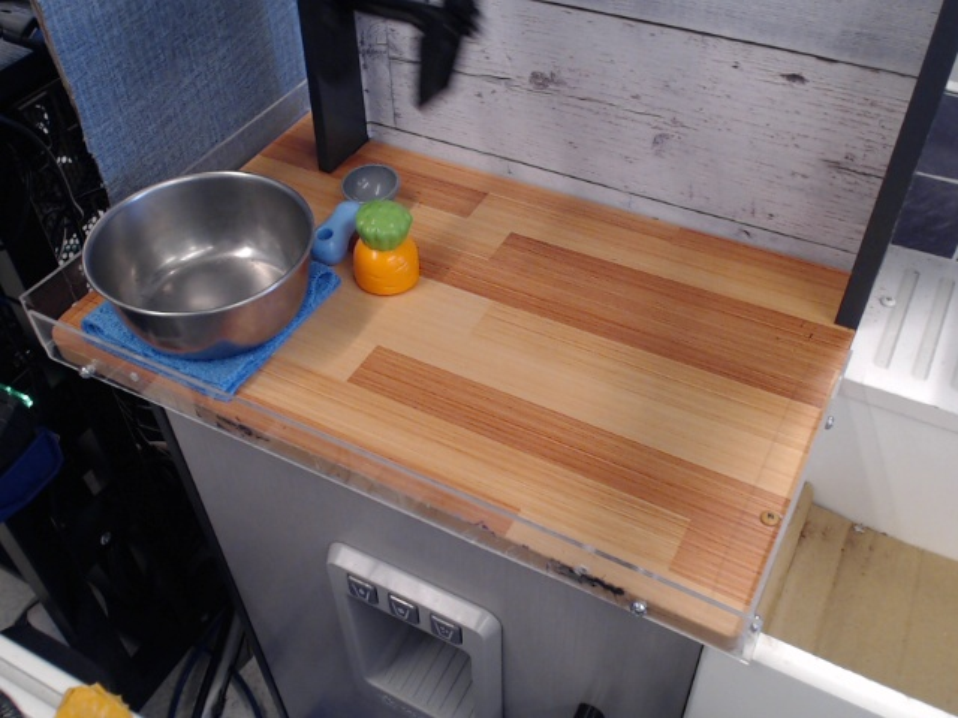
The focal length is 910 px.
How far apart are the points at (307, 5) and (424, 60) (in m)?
0.065
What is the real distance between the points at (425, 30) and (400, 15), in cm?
2.1
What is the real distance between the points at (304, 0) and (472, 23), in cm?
8.5
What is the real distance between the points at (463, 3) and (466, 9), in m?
0.003
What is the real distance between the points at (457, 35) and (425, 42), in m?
0.015
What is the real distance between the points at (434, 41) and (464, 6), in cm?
2.0
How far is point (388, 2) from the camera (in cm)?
42.7
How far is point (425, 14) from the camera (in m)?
0.411
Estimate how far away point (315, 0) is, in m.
0.433
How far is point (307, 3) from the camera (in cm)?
43.6
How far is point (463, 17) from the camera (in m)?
0.414
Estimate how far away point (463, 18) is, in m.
0.415
